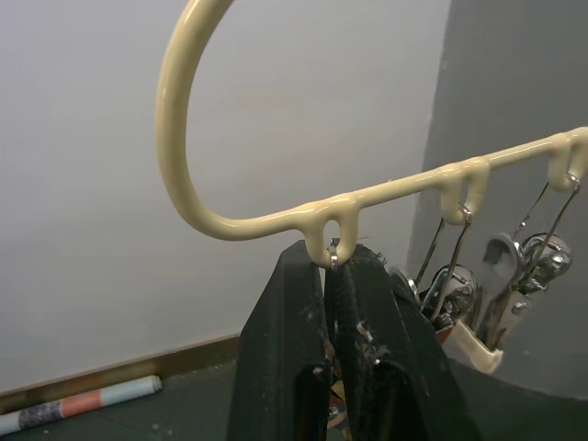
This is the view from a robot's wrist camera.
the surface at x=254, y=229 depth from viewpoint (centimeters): 8
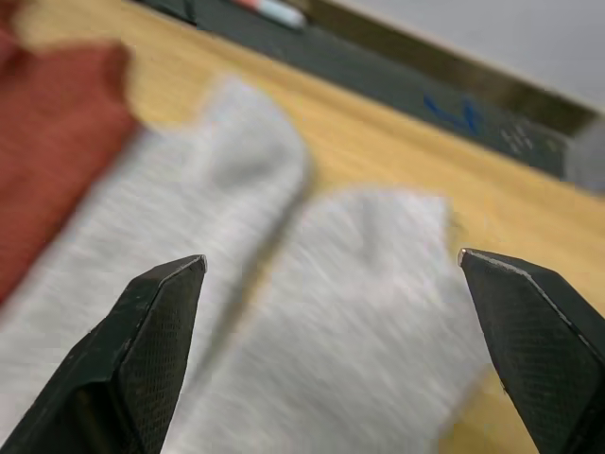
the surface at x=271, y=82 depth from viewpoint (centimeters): 19
